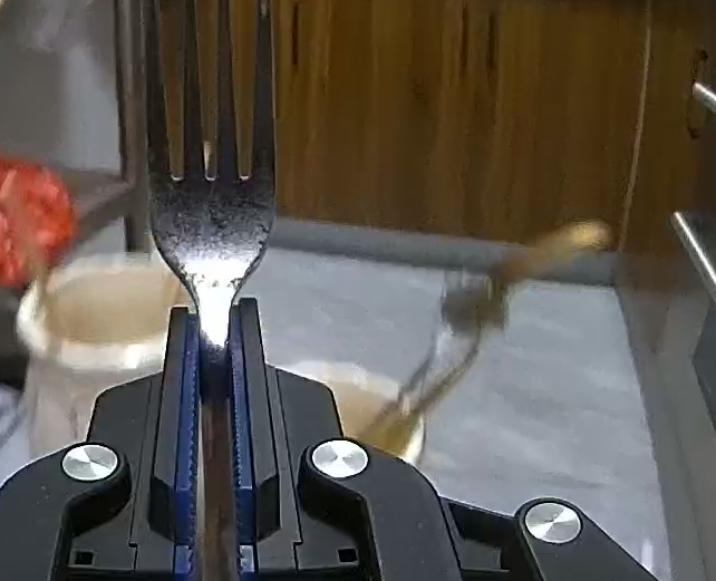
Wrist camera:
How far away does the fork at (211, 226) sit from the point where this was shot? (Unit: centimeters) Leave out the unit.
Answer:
14.2
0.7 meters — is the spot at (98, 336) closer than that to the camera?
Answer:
yes
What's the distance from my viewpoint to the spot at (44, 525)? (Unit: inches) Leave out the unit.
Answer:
2.7
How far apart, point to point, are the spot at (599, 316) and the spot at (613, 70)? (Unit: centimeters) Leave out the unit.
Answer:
55.9
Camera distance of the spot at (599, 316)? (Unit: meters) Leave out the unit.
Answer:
1.566
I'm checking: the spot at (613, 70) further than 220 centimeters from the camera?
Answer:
no
